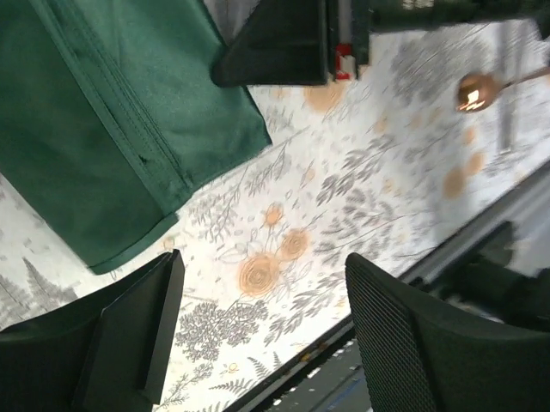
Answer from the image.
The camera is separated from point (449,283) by 0.47 metres.
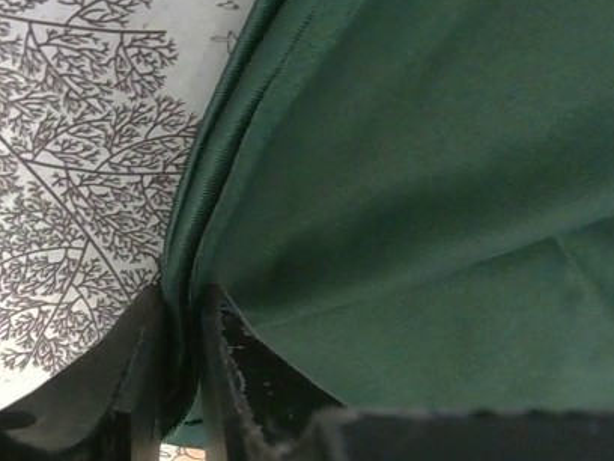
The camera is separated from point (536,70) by 0.14 metres.
